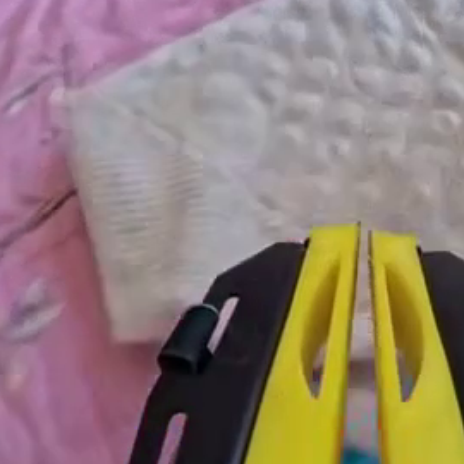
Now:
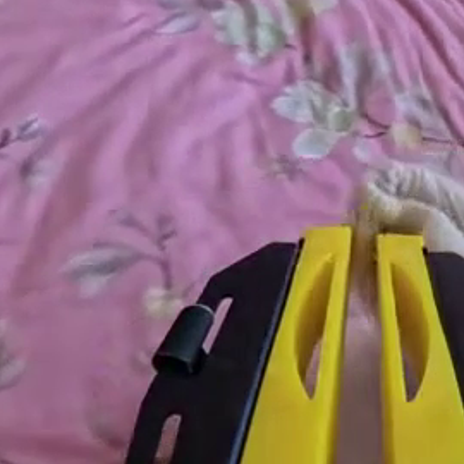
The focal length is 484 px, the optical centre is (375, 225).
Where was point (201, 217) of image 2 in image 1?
[95, 36]
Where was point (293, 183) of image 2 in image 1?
out of view
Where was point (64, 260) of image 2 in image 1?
out of view
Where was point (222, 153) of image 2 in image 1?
out of view
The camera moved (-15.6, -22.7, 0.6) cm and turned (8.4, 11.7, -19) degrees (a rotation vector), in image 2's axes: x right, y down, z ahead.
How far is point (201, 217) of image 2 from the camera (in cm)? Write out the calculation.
In image 1: (95, 36)
Lens distortion: too large to triangulate
Depth by eye ≈ 39.3 cm
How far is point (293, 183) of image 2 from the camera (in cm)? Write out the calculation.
In image 1: out of view, so can't triangulate
Depth by eye ≈ 44.8 cm
